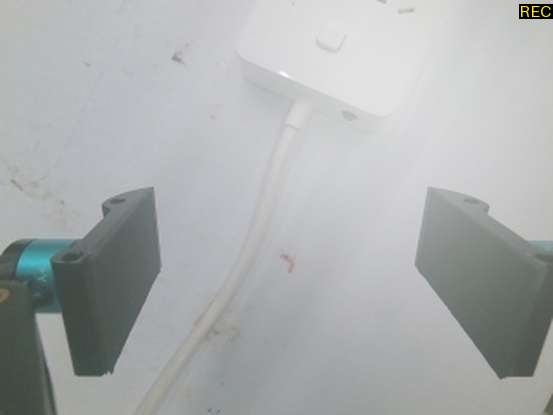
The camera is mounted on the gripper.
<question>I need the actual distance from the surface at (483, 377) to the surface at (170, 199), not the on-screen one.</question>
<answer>They're about 0.191 m apart.</answer>
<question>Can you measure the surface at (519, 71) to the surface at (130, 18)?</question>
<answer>That's roughly 0.224 m.</answer>
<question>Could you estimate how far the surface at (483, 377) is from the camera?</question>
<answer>About 0.196 m from the camera.</answer>
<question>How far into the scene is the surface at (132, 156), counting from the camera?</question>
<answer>Somewhere near 0.218 m.</answer>
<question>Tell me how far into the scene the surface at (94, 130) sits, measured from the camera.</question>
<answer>0.221 m, roughly.</answer>
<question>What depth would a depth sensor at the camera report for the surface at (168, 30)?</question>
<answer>I'd estimate 0.222 m.</answer>
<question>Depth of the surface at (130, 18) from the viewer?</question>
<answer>Depth: 0.225 m.</answer>
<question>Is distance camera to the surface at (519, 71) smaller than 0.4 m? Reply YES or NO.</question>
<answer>YES</answer>
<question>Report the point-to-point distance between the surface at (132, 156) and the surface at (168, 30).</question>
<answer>They're about 0.080 m apart.</answer>
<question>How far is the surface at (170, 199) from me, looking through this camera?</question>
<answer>Depth: 0.214 m.</answer>
